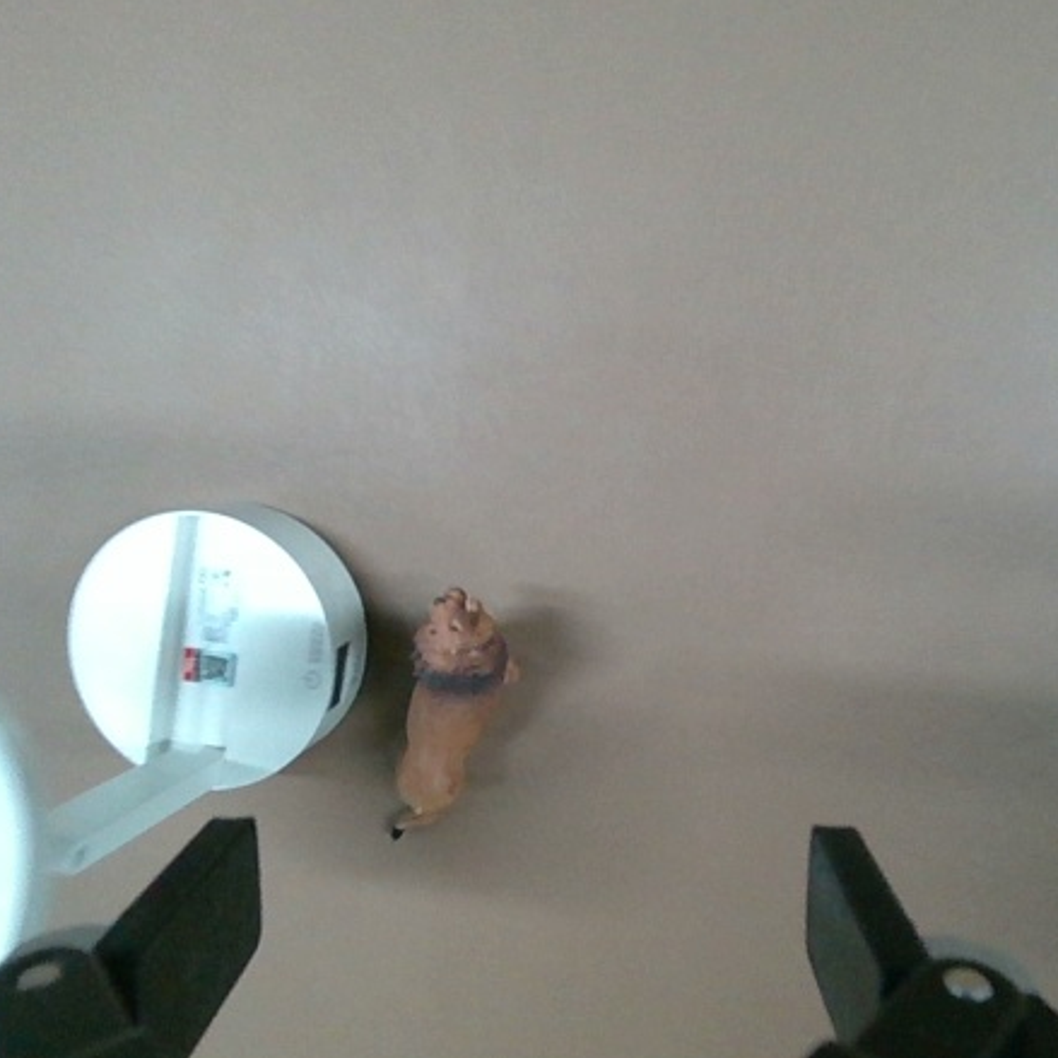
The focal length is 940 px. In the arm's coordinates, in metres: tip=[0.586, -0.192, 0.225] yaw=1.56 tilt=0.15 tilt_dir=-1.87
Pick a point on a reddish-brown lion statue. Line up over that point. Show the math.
Reddish-brown lion statue: pixel (454, 741)
Going straight down, the gripper lands at: (646, 649)
Gap right in the image ≈ -0.069 m
Gap up in the image ≈ -0.027 m
Image right, in the arm's axes = (cos(yaw), sin(yaw)) = (cos(1.56), sin(1.56)) = (0.011, 1.000)
Image up, in the arm's axes = (-sin(yaw), cos(yaw)) = (-1.000, 0.011)
Move = gap right · image right + gap up · image up = -0.069 · (0.011, 1.000) + (-0.027) · (-1.000, 0.011) = (0.026, -0.069) m
Goal = tip + move = (0.586, -0.192) + (0.026, -0.069) = (0.612, -0.261) m
Length of the move = √(0.026² + (-0.069)²) = 0.074 m
Lined up already (within 0.02 m)? 0.074 ≥ 0.02, so no
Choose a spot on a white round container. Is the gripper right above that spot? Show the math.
White round container: pixel (218, 642)
Going straight down, the gripper lands at: (646, 649)
Gap right in the image ≈ -0.176 m
Gap up in the image ≈ 0.006 m
Image right, in the arm's axes = (cos(yaw), sin(yaw)) = (cos(1.56), sin(1.56)) = (0.011, 1.000)
Image up, in the arm's axes = (-sin(yaw), cos(yaw)) = (-1.000, 0.011)
Move = gap right · image right + gap up · image up = -0.176 · (0.011, 1.000) + 0.006 · (-1.000, 0.011) = (-0.008, -0.176) m
Goal = tip + move = (0.586, -0.192) + (-0.008, -0.176) = (0.578, -0.368) m
Length of the move = √((-0.008)² + (-0.176)²) = 0.176 m
Lined up (within 0.02 m)? 0.176 ≥ 0.02, so no
